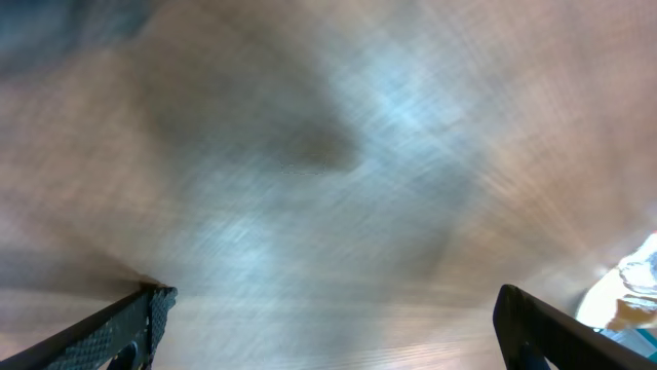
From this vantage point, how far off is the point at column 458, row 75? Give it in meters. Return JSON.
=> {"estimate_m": 0.098}
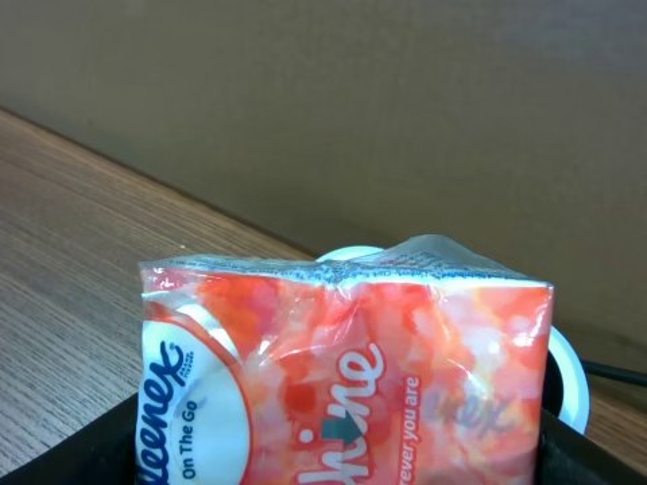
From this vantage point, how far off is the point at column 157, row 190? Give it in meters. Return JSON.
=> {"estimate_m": 0.302}
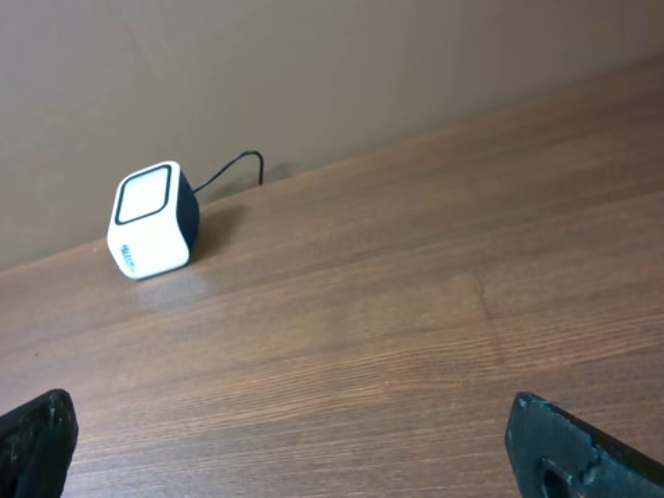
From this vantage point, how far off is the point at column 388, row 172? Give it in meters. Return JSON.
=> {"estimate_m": 0.534}
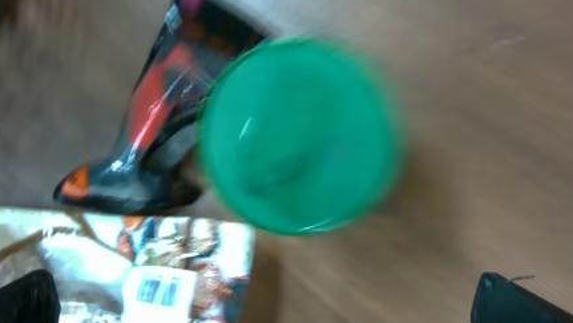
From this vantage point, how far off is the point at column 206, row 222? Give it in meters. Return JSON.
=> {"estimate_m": 0.223}
